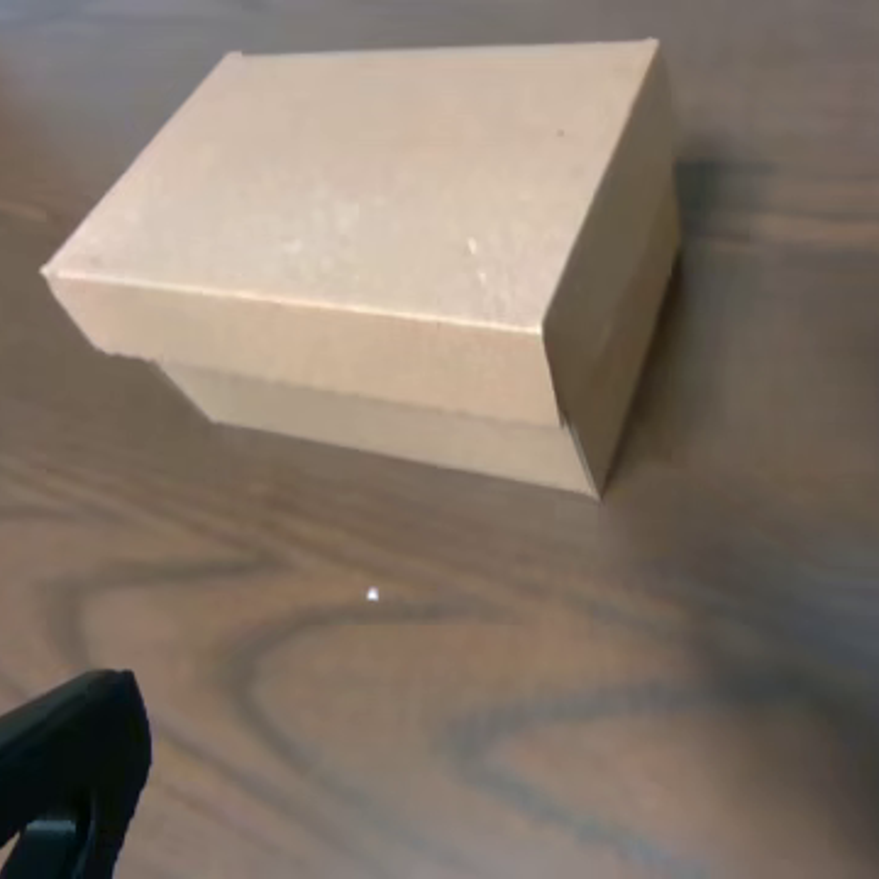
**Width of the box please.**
21.6 cm

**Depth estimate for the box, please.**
24.6 cm

